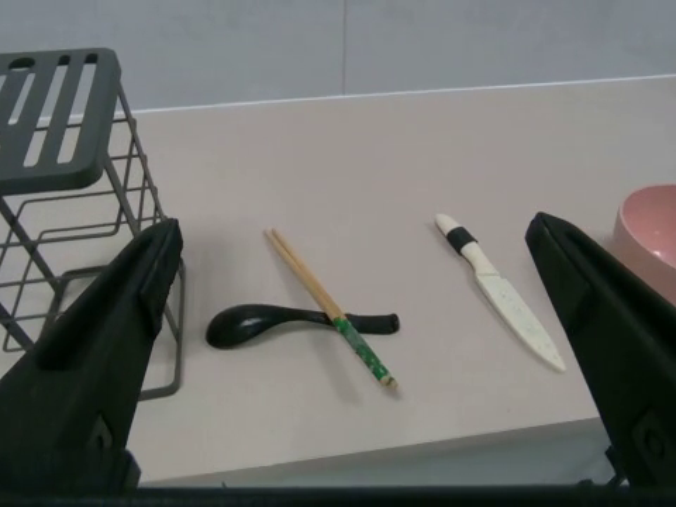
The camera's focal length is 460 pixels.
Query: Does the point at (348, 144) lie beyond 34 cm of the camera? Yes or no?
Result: Yes
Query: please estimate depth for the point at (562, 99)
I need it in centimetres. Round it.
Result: 78 cm
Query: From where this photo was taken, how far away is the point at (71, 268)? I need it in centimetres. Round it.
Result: 45 cm
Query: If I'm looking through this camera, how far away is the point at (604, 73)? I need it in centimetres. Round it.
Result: 85 cm
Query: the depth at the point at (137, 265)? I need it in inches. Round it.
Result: 4 in
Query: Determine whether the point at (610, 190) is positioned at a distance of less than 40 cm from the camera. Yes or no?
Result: No
